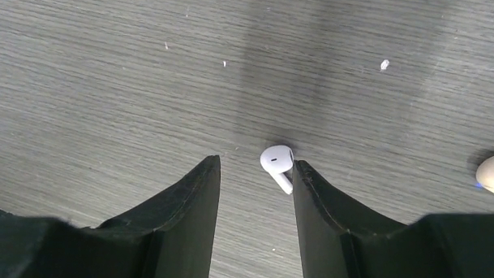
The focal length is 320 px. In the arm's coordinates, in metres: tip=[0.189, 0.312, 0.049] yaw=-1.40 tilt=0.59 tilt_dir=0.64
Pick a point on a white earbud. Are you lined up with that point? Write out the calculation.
White earbud: at (277, 159)
Spot straight below the gripper: (270, 146)
Error right in the picture ~ 0.004 m
Error up in the picture ~ -0.007 m
Picture right, in the arm's axes = (cos(yaw), sin(yaw)) = (cos(-1.40), sin(-1.40)) = (0.170, -0.985)
Picture up, in the arm's axes = (-sin(yaw), cos(yaw)) = (0.985, 0.170)
Move = error right * picture right + error up * picture up = 0.004 * (0.170, -0.985) + (-0.007) * (0.985, 0.170) = (-0.006, -0.005) m
New position = tip + move = (0.189, 0.312) + (-0.006, -0.005) = (0.183, 0.307) m
Distance to move = sqrt((-0.006)**2 + (-0.005)**2) = 0.008 m
Lined up (within 0.02 m)? 0.008 < 0.02, so yes
